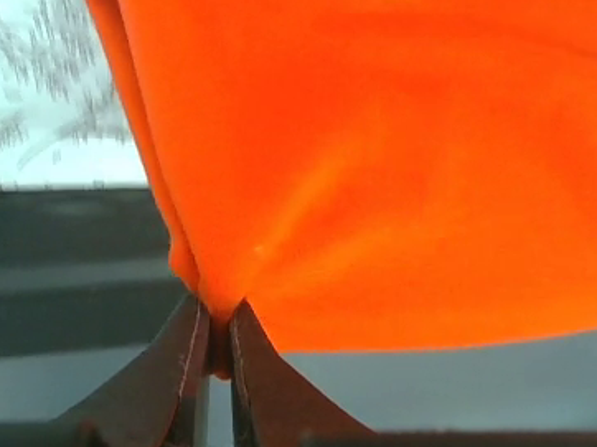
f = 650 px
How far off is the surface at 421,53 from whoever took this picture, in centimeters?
22.0
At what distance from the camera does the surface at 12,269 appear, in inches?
11.4
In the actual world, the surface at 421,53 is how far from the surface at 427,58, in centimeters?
0.3
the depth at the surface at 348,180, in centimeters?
19.8
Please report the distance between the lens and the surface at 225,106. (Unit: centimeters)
18.8
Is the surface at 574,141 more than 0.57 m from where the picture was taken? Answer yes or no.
No.
